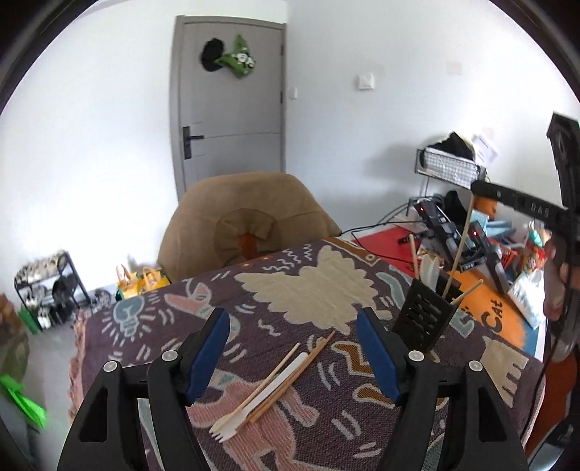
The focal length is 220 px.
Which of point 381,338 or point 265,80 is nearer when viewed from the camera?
point 381,338

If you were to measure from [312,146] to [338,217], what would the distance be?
51.1cm

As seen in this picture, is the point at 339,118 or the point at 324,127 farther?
the point at 324,127

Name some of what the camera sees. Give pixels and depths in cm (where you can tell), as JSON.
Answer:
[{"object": "white fork", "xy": [273, 387], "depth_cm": 24.8}, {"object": "black holder", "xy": [422, 315], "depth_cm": 25.8}, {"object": "patterned cloth", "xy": [312, 294], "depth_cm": 42.0}, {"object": "orange mat", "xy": [489, 319]}]

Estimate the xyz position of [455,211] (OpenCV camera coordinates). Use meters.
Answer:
(0.523, -0.129, 0.568)

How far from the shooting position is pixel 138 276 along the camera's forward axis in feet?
3.826

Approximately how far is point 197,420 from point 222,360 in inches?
3.98

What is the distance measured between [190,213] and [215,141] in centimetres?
102.3

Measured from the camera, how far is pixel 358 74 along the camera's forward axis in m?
0.844

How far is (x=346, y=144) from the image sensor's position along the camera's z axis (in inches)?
43.71

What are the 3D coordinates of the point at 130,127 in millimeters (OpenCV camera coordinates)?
(-1036, -797, 982)

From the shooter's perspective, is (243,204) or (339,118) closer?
(243,204)

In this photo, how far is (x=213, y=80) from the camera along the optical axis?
111.4 centimetres

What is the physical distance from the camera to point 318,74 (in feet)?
3.505

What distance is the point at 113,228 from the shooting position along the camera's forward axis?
47.39 inches

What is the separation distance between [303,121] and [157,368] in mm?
1608

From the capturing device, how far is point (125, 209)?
3.970ft

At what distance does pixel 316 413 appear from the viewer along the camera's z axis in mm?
220
